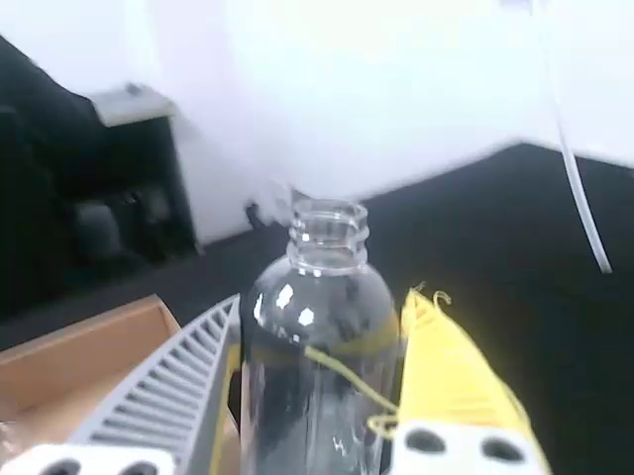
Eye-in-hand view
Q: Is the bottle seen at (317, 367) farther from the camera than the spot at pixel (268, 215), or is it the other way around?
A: spot at pixel (268, 215)
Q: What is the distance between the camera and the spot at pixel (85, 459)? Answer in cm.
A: 7.0
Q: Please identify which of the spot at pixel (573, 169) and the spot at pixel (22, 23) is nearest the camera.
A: spot at pixel (573, 169)
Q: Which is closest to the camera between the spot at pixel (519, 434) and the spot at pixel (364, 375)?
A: spot at pixel (519, 434)
